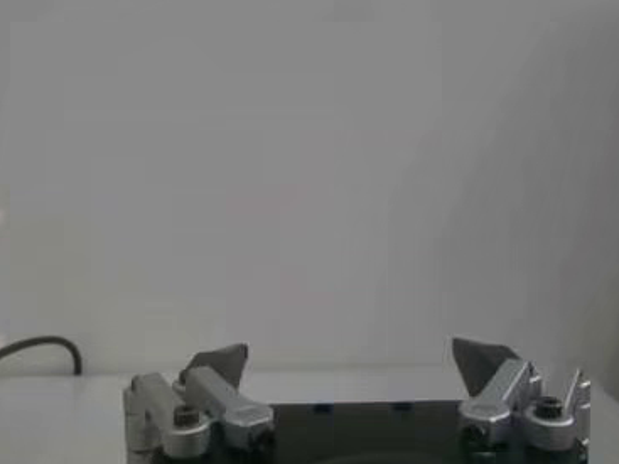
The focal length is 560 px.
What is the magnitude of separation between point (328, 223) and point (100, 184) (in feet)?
0.709

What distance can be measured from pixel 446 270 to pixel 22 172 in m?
0.414

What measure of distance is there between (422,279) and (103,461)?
0.327m

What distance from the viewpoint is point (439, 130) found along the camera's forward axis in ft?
1.783

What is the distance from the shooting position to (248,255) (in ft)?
1.780

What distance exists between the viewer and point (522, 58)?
0.541 m

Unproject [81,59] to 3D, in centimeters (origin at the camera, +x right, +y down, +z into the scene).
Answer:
(-20.6, -15.6, 51.4)

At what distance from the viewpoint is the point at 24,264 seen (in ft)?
1.734

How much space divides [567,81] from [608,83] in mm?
45

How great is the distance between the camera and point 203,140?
528mm

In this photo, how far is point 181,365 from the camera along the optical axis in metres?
0.549

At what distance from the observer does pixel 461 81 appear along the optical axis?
54.0 centimetres

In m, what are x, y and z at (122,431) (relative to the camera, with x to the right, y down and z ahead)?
(-0.145, 0.154, 0.437)

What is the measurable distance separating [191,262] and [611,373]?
0.465 m

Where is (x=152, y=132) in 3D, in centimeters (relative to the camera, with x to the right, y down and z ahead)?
(-14.5, -9.2, 52.4)

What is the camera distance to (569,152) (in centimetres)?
55.7

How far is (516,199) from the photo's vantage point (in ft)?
1.830

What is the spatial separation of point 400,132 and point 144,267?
27.9 cm
